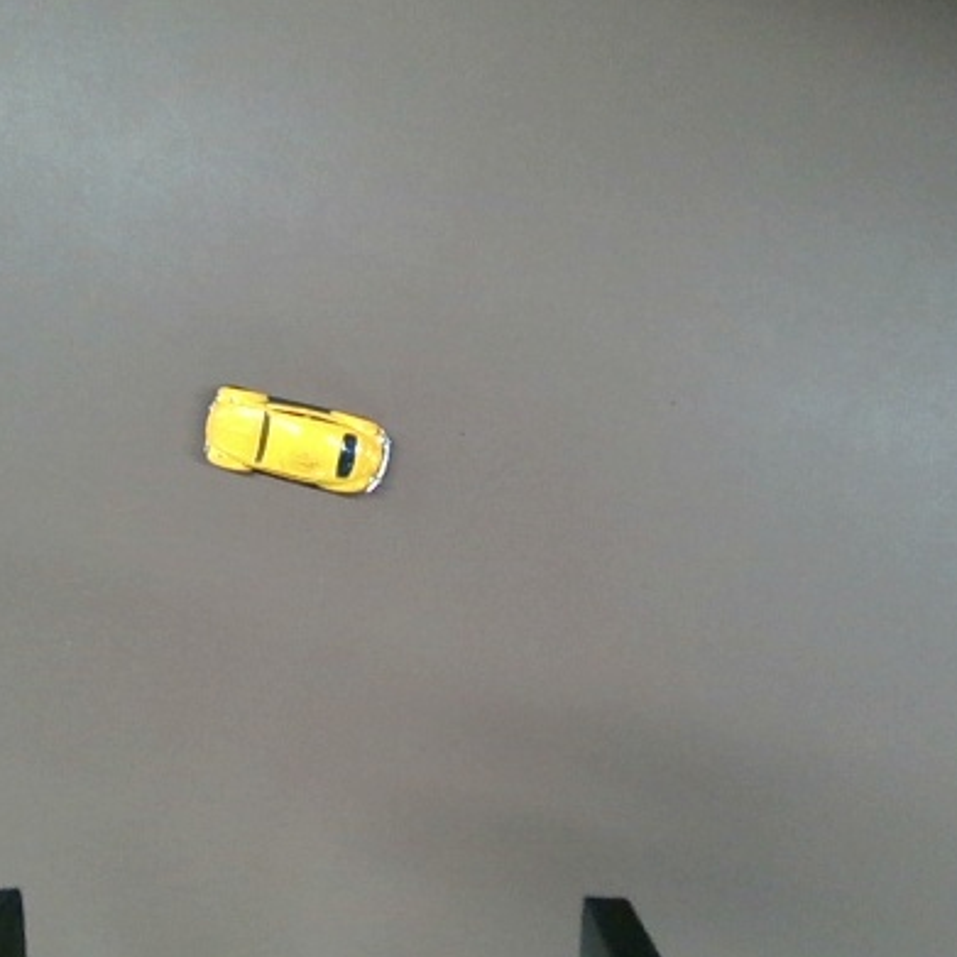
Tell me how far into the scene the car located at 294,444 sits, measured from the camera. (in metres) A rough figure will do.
approx. 0.55m

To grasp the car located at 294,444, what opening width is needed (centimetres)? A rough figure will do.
approx. 4cm

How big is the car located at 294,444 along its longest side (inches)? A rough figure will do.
approx. 4in

